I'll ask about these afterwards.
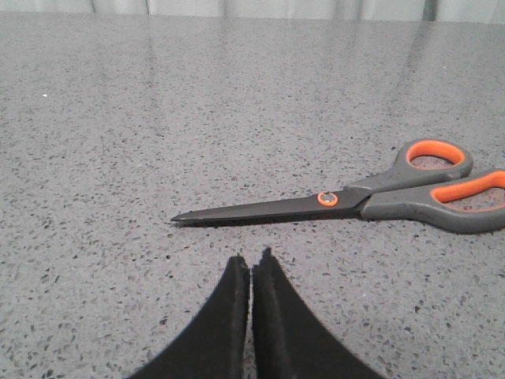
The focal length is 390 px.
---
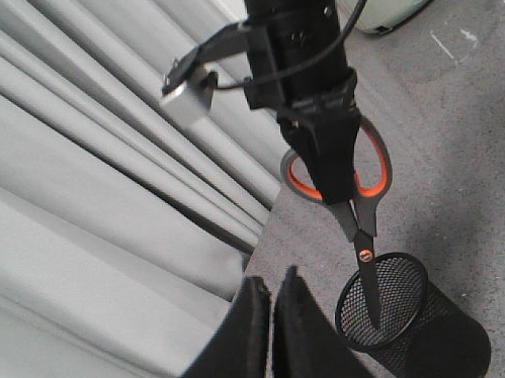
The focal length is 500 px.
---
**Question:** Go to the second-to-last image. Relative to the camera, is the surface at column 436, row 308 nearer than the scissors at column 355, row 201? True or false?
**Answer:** true

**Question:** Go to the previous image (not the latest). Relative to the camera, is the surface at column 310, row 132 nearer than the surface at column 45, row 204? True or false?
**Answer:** false

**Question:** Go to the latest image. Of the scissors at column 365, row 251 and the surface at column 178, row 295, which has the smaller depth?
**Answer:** the scissors at column 365, row 251

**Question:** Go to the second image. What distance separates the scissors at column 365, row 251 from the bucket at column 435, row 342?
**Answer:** about 8.5 centimeters

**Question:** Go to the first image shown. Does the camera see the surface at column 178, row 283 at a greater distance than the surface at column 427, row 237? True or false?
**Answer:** false

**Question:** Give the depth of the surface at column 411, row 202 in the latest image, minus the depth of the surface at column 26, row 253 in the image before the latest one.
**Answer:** 41.2 centimeters

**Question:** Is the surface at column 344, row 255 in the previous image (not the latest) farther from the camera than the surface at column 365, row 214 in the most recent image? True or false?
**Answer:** false

